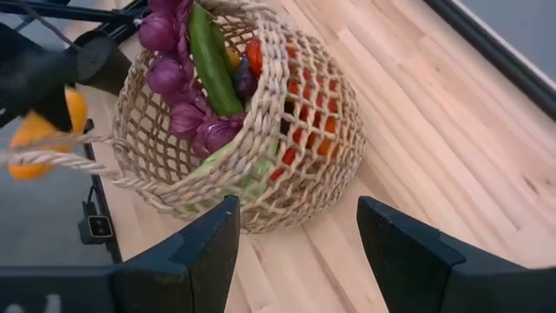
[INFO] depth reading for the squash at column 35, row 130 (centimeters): 30.9
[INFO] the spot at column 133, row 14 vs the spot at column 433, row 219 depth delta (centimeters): 25.4
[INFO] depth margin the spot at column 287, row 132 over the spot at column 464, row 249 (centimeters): 22.1
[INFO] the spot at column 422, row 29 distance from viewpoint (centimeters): 48.9
